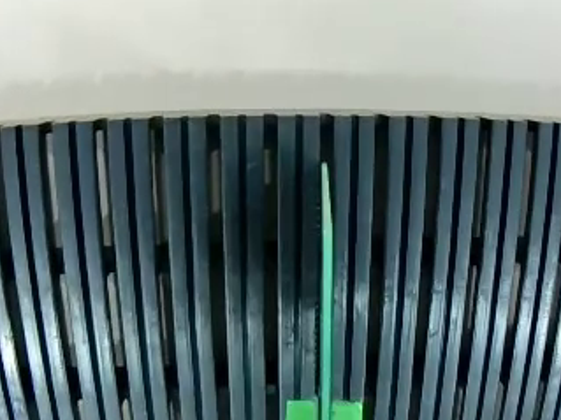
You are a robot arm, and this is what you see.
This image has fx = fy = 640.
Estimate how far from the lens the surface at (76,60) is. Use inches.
Approximately 7.3 inches.
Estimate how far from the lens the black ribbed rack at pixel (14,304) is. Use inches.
Approximately 7.2 inches.
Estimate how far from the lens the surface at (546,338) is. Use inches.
Approximately 7.7 inches.
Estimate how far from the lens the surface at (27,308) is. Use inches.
Approximately 7.0 inches.
